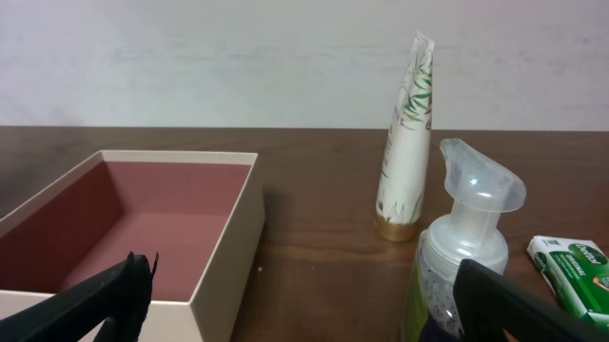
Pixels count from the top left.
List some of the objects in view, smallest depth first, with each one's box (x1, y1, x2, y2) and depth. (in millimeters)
1. clear pump bottle: [403, 139, 526, 341], 143 mm
2. green soap box: [527, 236, 609, 331], 264 mm
3. white tube: [376, 32, 434, 241], 311 mm

